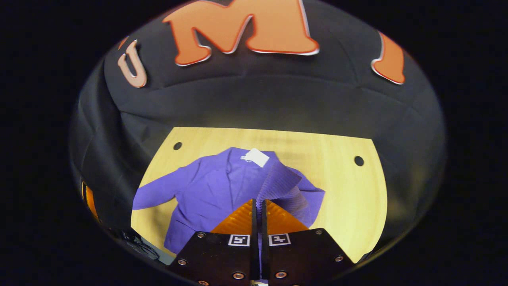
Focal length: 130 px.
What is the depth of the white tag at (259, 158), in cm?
50.8
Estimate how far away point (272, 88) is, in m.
0.318
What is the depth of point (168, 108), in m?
0.459
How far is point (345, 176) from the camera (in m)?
0.379
